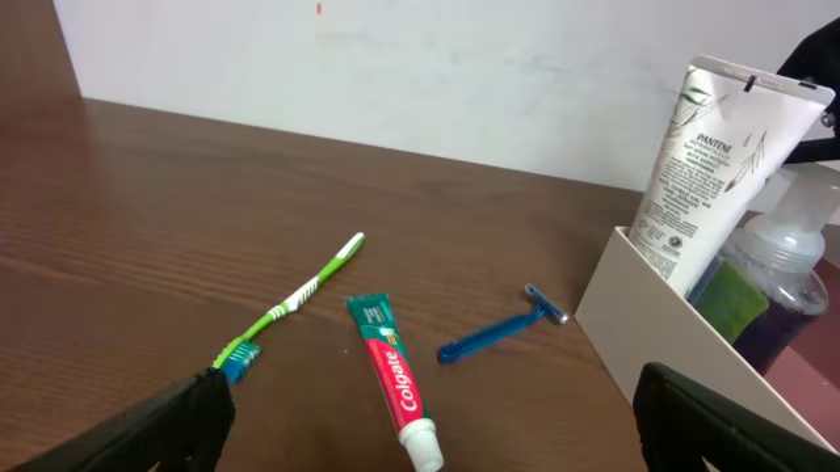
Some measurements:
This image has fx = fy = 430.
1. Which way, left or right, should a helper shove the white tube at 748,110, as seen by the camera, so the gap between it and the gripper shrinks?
left
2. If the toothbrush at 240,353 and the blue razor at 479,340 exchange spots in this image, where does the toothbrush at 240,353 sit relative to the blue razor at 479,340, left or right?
right
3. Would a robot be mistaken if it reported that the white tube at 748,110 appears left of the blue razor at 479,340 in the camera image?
yes
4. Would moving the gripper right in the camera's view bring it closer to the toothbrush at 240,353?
no
